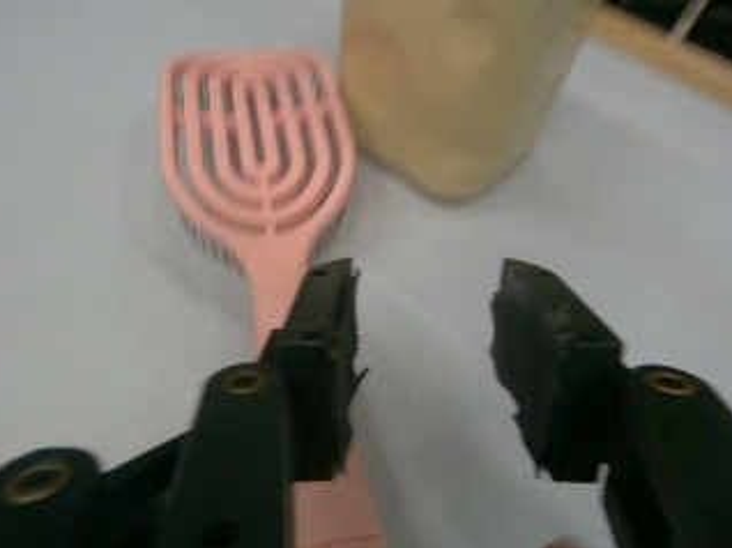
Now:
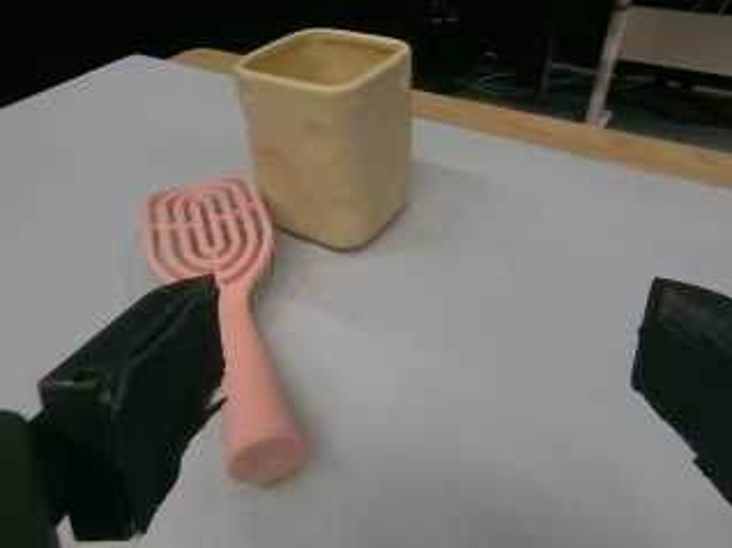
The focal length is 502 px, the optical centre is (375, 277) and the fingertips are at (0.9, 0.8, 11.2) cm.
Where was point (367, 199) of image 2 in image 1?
[500, 138]
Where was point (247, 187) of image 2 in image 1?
[320, 73]
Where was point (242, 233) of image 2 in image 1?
[309, 151]
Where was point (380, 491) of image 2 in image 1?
out of view
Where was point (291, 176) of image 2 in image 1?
[398, 73]
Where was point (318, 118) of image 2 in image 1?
[483, 3]
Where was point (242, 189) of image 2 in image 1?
[313, 75]
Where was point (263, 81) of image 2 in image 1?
out of view
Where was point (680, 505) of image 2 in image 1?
out of view
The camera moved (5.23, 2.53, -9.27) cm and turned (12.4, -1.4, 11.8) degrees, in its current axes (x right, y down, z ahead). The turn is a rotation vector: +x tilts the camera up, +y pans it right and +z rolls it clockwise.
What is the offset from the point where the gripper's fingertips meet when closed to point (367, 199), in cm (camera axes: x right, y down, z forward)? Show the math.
Same point in image 1: (500, 138)
Lens distortion: small
Corrected for the turn = (500, 138) rotated by (-12.4, 1.4, -11.8) degrees = (489, 226)
Shift in x = 489 - 367 = 122 px
Pixels from centre = 489 - 375 = 114 px
Depth = (focal length * move right - pixels from centre * move ahead) / shift = (502 * 5.23 - 114 * (-9.27)) / 122 = (2625.46 - (-1056.78)) / 122 = 3682.24 / 122 = 30.2 cm
Right of the camera = (x - centre x) * depth / focal length = (367 - 375) * 30.2 / 502 = -0.5 cm
Down from the camera = (y - centre y) * depth / focal length = (199 - 277) * 30.2 / 502 = -4.7 cm
Offset = (right, down, depth) - fingertips = (-0.5, -4.7, 30.2) - (0.9, 0.8, 11.2) = (-1.4, -5.5, 19.0) cm
Between the fingers? no
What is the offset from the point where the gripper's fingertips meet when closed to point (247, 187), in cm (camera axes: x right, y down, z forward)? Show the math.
Same point in image 1: (320, 73)
Lens distortion: small
Corrected for the turn = (320, 73) rotated by (-12.4, 1.4, -11.8) degrees = (308, 204)
Shift in x = 308 - 247 = 61 px
Pixels from centre = 308 - 375 = -67 px
Depth = (focal length * move right - pixels from centre * move ahead) / shift = (502 * 5.23 - (-67) * (-9.27)) / 61 = (2625.46 - 621.09) / 61 = 2004.37 / 61 = 32.9 cm
Right of the camera = (x - centre x) * depth / focal length = (247 - 375) * 32.9 / 502 = -8.4 cm
Down from the camera = (y - centre y) * depth / focal length = (187 - 277) * 32.9 / 502 = -5.9 cm
Offset = (right, down, depth) - fingertips = (-8.4, -5.9, 32.9) - (0.9, 0.8, 11.2) = (-9.3, -6.7, 21.7) cm
Between the fingers? no
